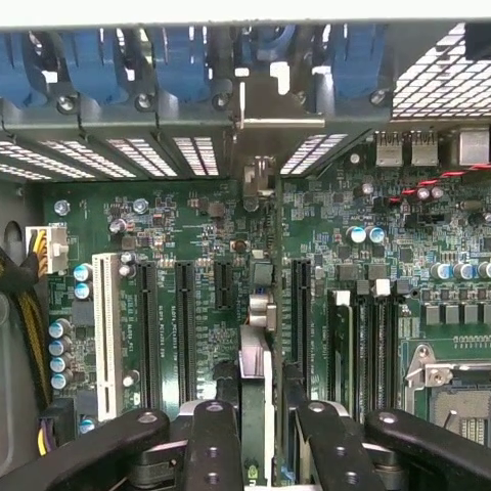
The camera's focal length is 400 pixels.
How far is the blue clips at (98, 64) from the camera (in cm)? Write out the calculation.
True size ~ 1.2 cm
Edges: (69, 71), (121, 60)
Apparent size = sqrt((121 - 69)**2 + (71 - 60)**2) = 53 px
Depth = focal length * true size / apparent size = 400 * 1.2 / 53 = 9.1 cm
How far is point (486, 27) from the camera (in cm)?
7.9
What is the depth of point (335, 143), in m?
0.132
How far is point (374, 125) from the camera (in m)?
0.110
